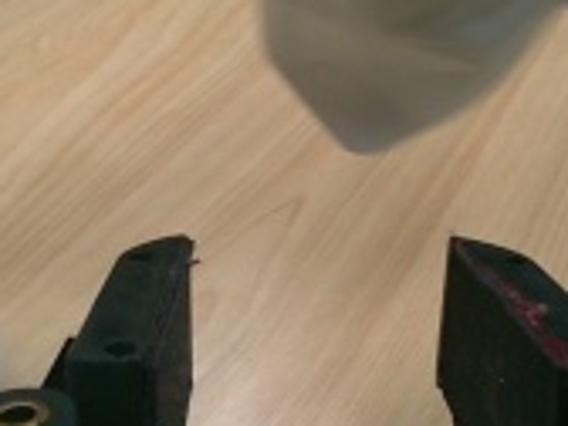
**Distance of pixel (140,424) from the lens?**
2.8 in

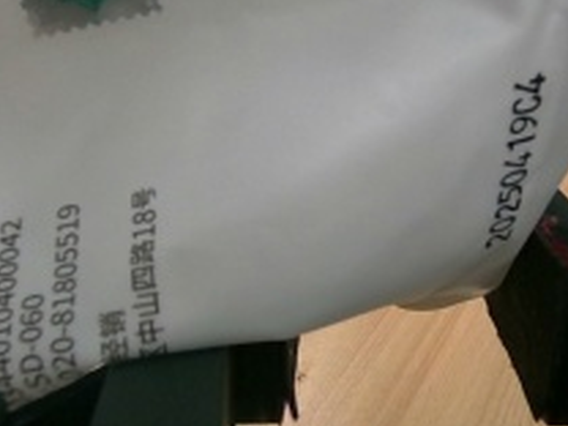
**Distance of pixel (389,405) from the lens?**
8.6 in

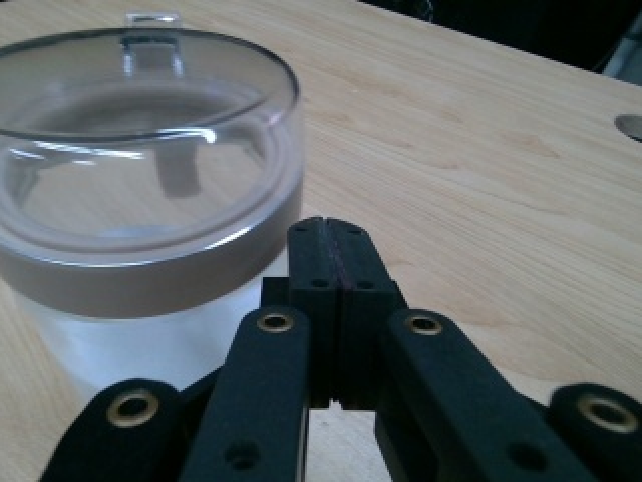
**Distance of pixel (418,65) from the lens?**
15.2 in

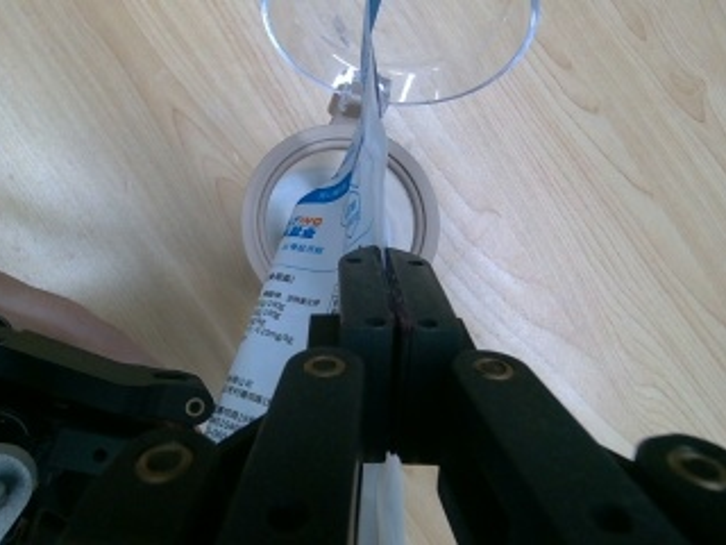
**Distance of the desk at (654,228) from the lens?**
12.8 in

